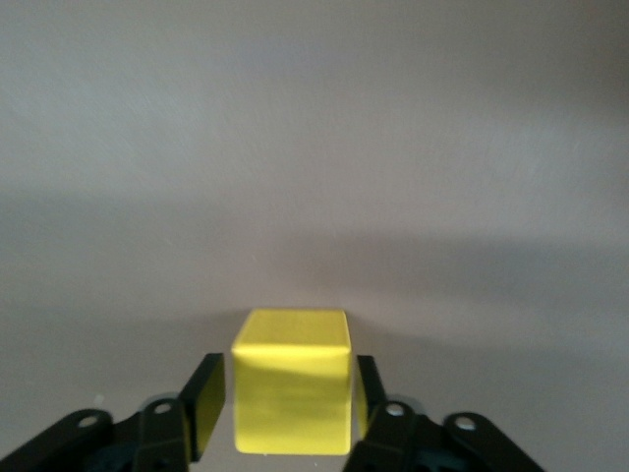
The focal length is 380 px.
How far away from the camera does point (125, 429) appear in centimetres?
11.2

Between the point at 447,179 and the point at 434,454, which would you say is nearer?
the point at 434,454

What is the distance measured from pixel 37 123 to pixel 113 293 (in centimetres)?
9.3

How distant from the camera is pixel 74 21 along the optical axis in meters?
0.18

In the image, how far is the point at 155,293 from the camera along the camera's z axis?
0.660ft

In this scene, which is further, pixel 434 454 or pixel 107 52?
pixel 107 52

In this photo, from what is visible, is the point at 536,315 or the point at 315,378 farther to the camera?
the point at 536,315

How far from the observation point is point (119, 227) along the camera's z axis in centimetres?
19.6

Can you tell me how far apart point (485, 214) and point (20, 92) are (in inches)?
9.45

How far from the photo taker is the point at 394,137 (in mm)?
187

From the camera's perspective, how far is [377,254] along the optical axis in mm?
196

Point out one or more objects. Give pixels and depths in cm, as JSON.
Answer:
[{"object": "block", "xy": [294, 394], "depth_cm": 15.3}]

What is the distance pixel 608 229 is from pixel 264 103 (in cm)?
18.5

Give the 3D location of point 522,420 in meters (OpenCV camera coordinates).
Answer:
(0.114, 0.101, 0.209)

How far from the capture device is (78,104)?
0.614 feet

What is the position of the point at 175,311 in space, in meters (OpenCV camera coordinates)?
(-0.076, 0.039, 0.202)

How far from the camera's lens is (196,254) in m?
0.20

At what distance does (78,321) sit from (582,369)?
0.899 feet
